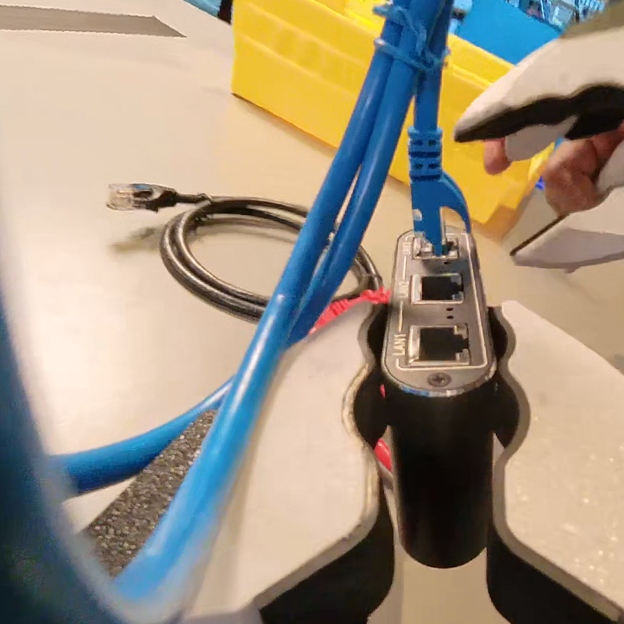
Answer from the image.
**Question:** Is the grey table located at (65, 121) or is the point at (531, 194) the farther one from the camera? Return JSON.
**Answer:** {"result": "point at (531, 194)"}

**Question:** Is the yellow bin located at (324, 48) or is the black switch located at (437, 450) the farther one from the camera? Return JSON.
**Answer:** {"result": "yellow bin"}

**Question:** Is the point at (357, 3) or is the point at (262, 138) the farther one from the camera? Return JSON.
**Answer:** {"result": "point at (357, 3)"}

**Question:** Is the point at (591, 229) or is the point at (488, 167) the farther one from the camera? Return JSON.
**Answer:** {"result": "point at (488, 167)"}

